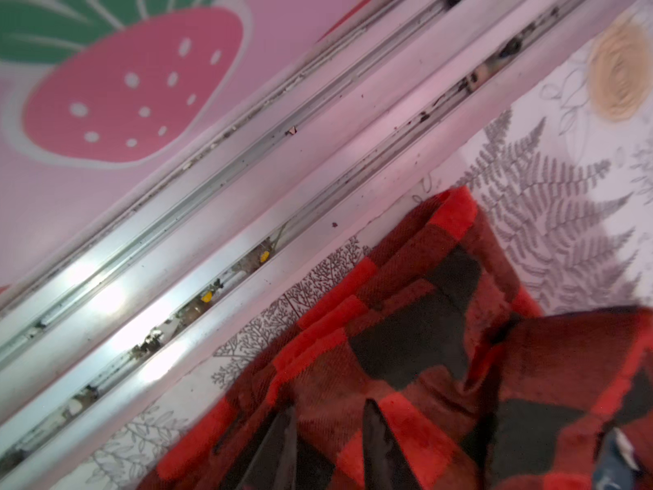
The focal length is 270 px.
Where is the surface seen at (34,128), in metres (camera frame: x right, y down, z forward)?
(-0.072, -0.027, 0.071)

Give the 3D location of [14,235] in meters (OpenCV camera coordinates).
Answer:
(-0.106, -0.003, 0.096)

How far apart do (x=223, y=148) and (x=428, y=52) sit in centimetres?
9.1

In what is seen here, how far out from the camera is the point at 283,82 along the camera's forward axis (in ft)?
0.377

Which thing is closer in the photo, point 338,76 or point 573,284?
point 338,76

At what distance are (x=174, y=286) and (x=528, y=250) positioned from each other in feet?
0.521

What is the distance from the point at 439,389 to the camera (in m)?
0.099

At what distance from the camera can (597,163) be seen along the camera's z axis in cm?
13.0

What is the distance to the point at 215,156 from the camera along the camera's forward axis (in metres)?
0.111

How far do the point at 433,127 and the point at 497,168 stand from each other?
0.035 metres

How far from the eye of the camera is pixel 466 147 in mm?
118

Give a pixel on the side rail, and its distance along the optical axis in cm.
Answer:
(204, 237), 10.9 cm

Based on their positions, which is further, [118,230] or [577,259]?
[577,259]

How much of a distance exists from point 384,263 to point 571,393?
0.245 feet

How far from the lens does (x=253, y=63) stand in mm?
104

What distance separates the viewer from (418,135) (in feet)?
0.376

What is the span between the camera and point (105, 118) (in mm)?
82
